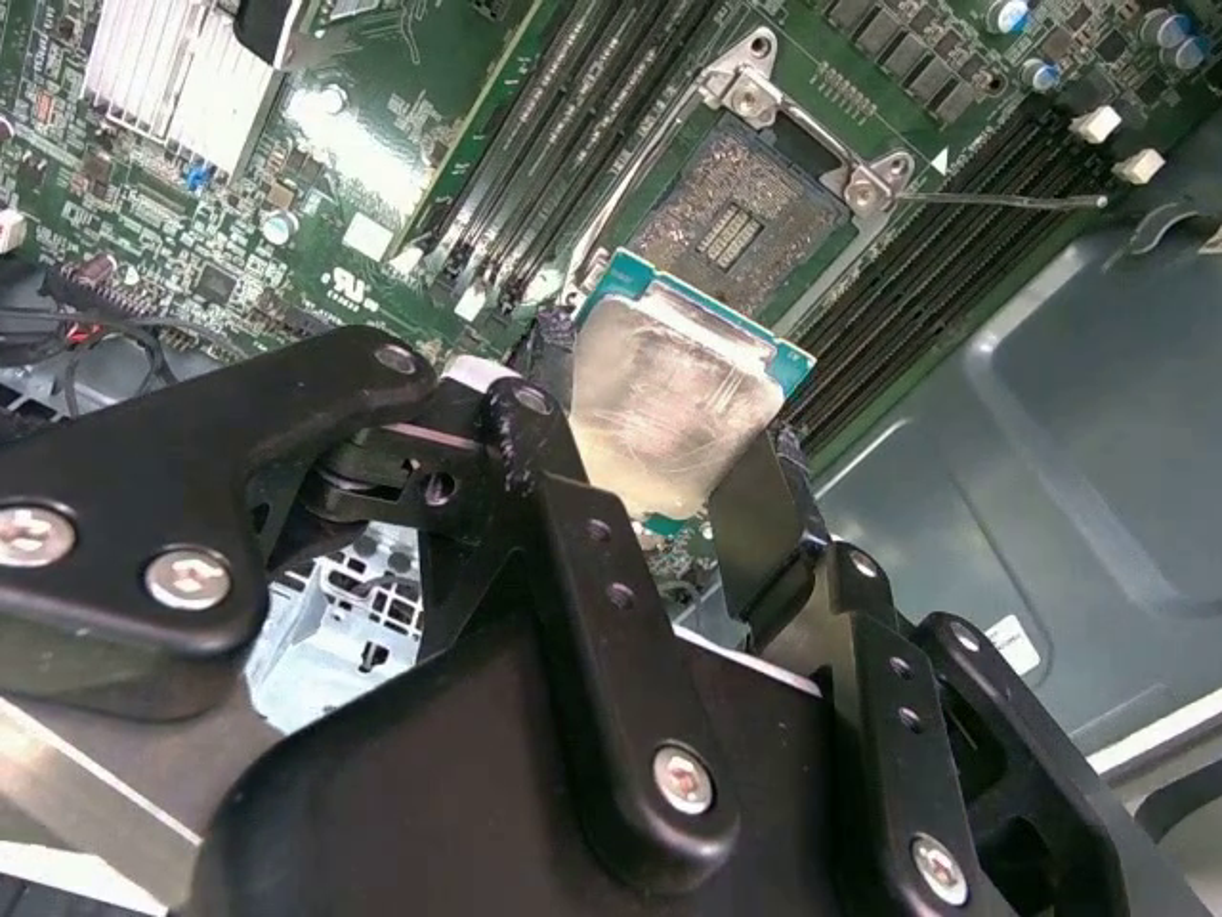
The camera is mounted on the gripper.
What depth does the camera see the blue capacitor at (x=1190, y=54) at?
0.202 m

